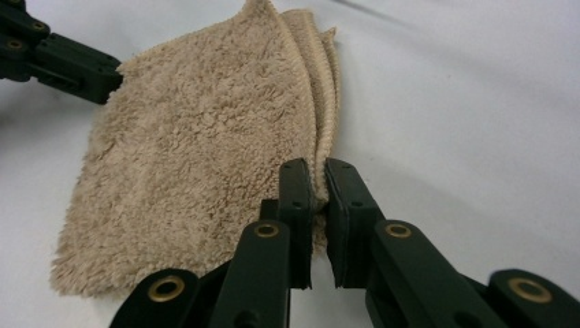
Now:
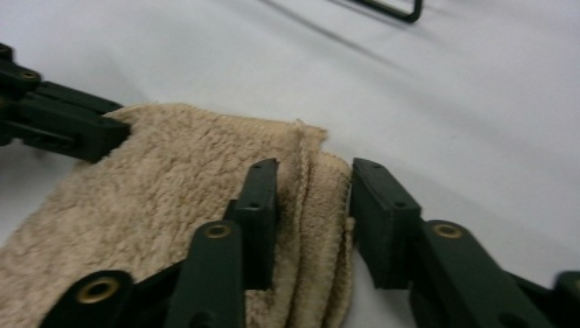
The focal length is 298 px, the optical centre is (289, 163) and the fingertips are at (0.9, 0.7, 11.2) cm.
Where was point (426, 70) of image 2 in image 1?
[425, 22]
